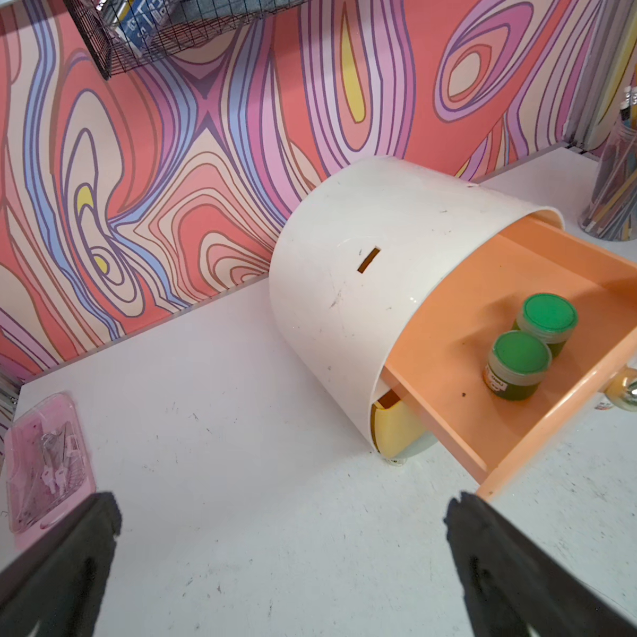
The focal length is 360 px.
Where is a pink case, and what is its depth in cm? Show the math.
Position in the image: (45, 445)
Endpoints: (8, 479), (89, 459)
Apparent span = √((89 - 8)² + (479 - 459)²) = 83 px
Real span ≈ 11.6 cm
Distance from the camera = focal length × real span / apparent span = 360 × 11.6 / 83 = 50.3 cm
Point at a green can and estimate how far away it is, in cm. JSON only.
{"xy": [519, 361], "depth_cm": 23.0}
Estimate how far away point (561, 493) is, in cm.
35.1
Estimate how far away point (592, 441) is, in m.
0.371
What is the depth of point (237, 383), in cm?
52.9
